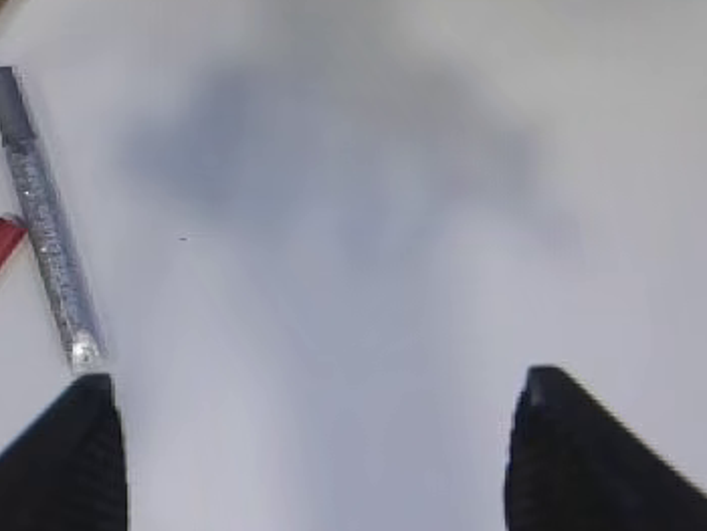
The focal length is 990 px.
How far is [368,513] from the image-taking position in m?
0.411

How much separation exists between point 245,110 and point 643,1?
189 mm

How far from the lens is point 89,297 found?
1.334 feet

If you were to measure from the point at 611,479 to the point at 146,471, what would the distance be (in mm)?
334

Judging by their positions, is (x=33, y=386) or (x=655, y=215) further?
(x=655, y=215)

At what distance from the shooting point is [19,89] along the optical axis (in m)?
0.412

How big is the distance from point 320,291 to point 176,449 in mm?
86

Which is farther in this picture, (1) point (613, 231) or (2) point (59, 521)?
(1) point (613, 231)

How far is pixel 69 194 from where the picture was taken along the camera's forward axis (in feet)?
1.350

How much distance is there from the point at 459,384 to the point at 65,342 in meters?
0.162

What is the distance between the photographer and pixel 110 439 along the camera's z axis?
107mm

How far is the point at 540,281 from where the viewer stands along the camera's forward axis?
1.412 feet

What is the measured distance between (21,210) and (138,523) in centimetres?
13.5

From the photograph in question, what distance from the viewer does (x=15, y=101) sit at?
1.330ft

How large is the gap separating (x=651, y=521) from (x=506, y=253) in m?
0.348

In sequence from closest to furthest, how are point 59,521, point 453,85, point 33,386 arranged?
point 59,521
point 33,386
point 453,85

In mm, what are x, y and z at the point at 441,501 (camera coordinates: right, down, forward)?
(36, 96, 415)

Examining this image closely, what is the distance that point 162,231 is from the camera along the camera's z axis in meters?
0.414

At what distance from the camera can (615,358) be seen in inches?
16.95

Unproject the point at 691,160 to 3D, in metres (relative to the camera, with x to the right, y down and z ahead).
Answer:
(0.150, -0.047, 0.445)

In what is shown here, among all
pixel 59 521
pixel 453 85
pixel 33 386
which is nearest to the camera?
pixel 59 521

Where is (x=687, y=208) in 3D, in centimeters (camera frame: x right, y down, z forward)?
(14.7, -2.5, 44.2)
